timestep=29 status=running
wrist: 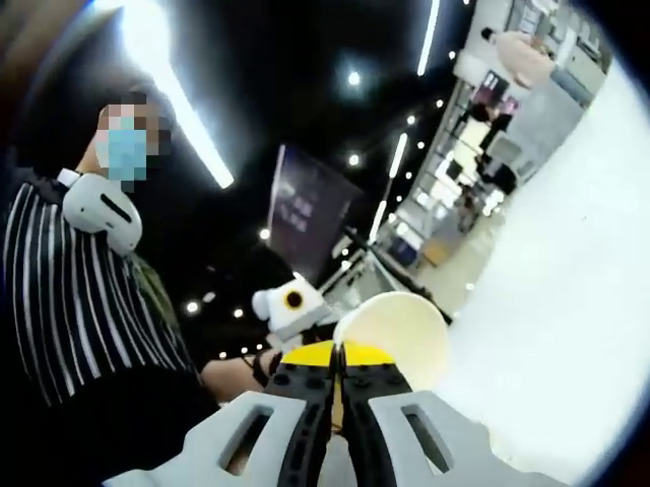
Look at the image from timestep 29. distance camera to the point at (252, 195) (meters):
2.5
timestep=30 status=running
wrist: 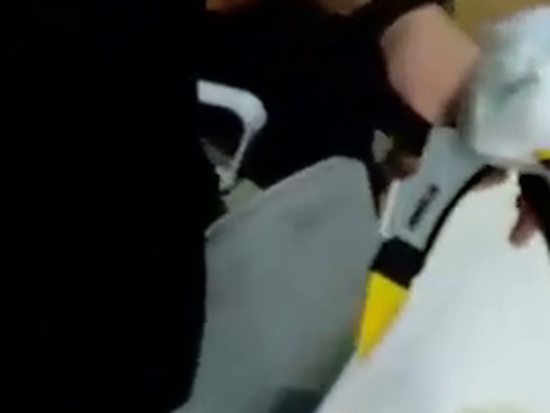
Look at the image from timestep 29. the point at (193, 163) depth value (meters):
1.7
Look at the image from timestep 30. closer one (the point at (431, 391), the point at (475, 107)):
point at (475, 107)
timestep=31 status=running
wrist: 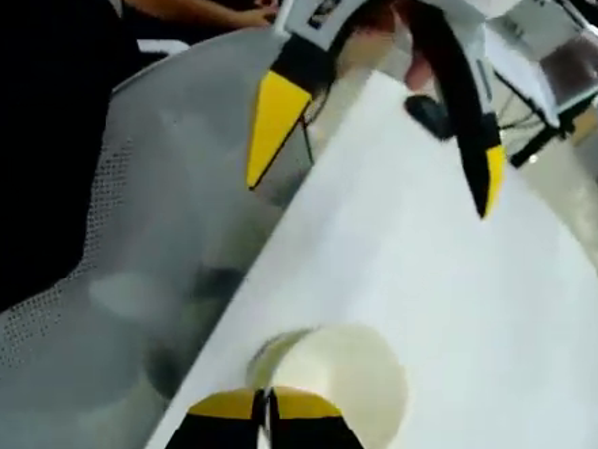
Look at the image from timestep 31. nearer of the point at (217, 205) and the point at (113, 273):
point at (113, 273)
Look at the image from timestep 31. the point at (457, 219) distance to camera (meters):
0.4
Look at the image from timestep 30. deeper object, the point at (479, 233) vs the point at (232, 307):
point at (479, 233)
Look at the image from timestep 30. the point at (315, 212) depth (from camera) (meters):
0.3
